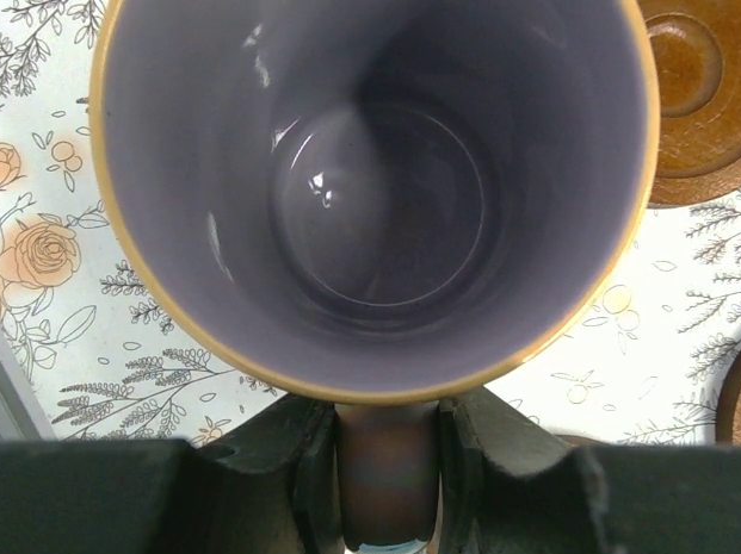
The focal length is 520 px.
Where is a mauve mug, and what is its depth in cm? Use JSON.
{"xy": [375, 157], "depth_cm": 15.7}
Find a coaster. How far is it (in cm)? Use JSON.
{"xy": [730, 47], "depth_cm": 20.1}
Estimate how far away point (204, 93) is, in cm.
10.7
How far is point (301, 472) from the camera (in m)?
0.06
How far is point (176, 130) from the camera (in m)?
0.10
